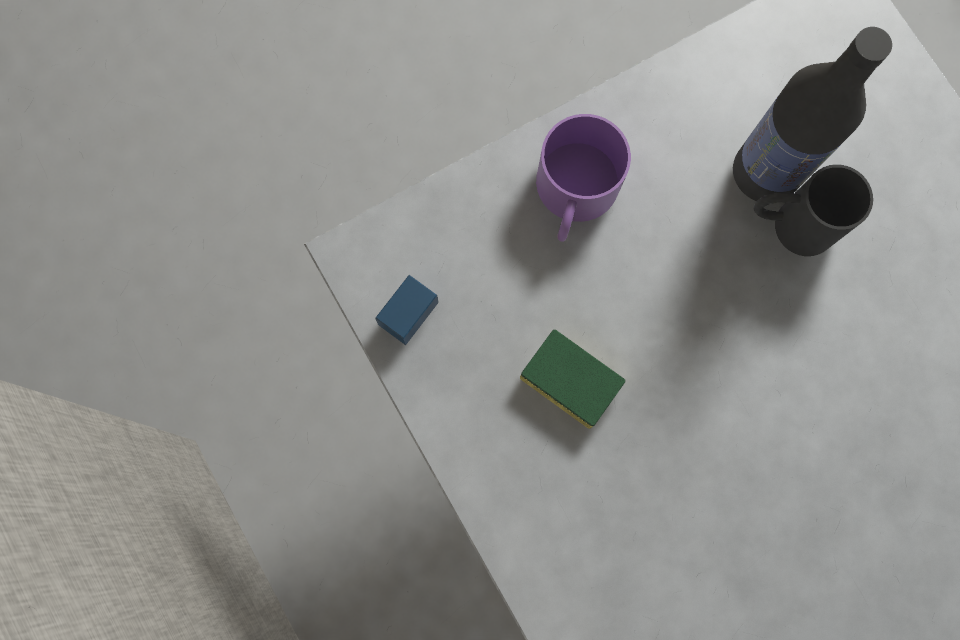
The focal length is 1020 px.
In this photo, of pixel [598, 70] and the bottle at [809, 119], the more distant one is pixel [598, 70].
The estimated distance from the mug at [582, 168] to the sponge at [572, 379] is 239 millimetres.
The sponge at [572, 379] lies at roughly 1039 millimetres from the camera.
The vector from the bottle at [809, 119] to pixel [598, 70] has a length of 1018 millimetres.
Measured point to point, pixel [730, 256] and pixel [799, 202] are 104 millimetres apart.
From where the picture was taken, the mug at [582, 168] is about 1114 millimetres away.
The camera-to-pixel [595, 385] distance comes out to 1038 millimetres.
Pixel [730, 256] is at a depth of 1101 millimetres.
